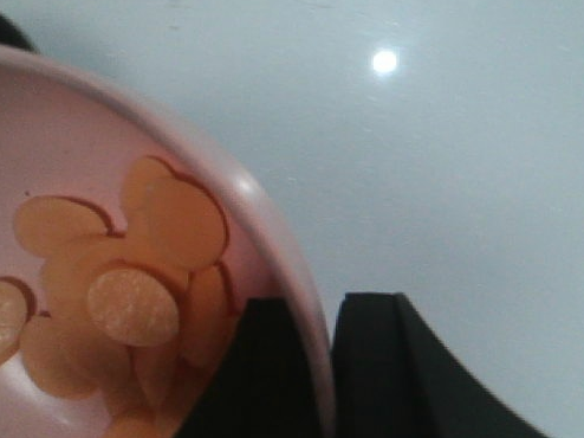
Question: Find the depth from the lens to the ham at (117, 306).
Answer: About 5.6 in.

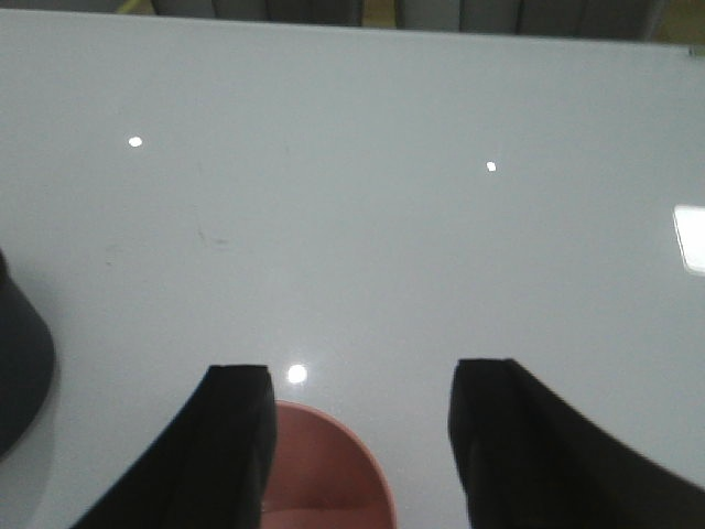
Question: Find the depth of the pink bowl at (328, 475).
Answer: About 12.1 in.

